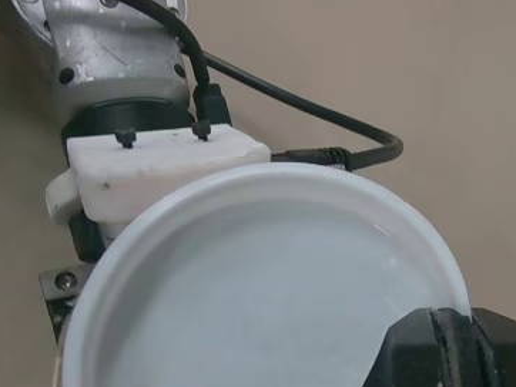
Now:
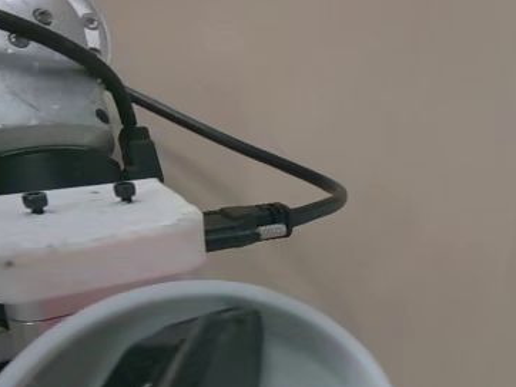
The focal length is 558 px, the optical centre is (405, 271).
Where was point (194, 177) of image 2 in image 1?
[253, 133]
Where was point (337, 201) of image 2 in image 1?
[394, 149]
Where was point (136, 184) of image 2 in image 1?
[210, 126]
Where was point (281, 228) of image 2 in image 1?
[341, 167]
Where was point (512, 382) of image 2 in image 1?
out of view
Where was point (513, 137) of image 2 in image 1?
out of view
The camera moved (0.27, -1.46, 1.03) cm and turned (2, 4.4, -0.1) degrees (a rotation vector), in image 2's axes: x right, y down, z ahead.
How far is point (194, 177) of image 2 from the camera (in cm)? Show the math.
Match in image 1: (253, 133)
Lens distortion: small
With the camera's turn undone = (253, 133) rotated by (-2, -4.4, 0.1) degrees = (208, 150)
Shift in y = 150 - 177 = -27 px
Pixels from centre = 150 - 271 = -121 px
Depth = (focal length * move down - pixels from centre * move ahead) / shift = (558 * (-1.46) - (-121) * 1.03) / (-27) = (-814.68 - (-124.63)) / (-27) = -690.05 / (-27) = 25.6 cm
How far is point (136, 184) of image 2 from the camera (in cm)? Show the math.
Match in image 1: (210, 126)
Lens distortion: small
With the camera's turn undone = (210, 126) rotated by (-2, -4.4, 0.1) degrees = (163, 142)
Shift in y = 142 - 184 = -42 px
Pixels from centre = 142 - 271 = -129 px
Depth = (focal length * move down - pixels from centre * move ahead) / shift = (558 * (-1.46) - (-129) * 1.03) / (-42) = (-814.68 - (-132.87)) / (-42) = -681.81 / (-42) = 16.2 cm
